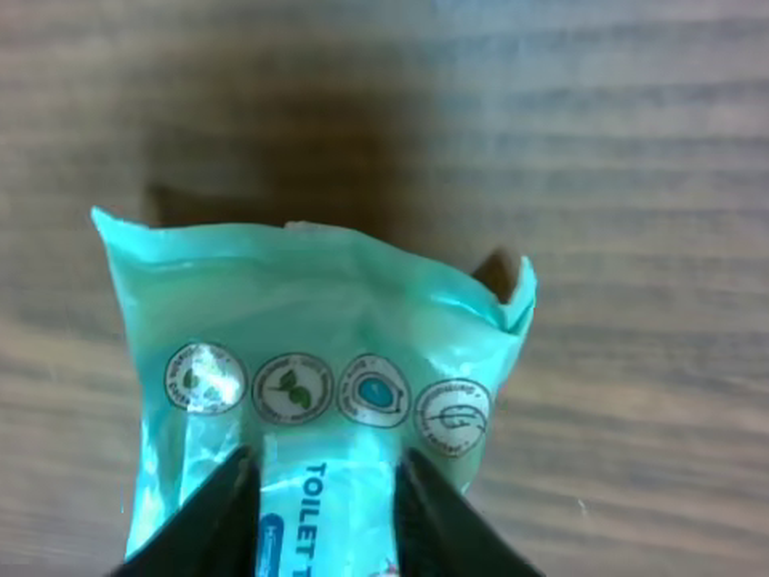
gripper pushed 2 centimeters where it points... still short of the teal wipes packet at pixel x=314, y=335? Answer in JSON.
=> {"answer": false}
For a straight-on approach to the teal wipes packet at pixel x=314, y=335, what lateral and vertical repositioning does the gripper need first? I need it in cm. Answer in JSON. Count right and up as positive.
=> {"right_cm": -0.1, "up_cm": 2.6}
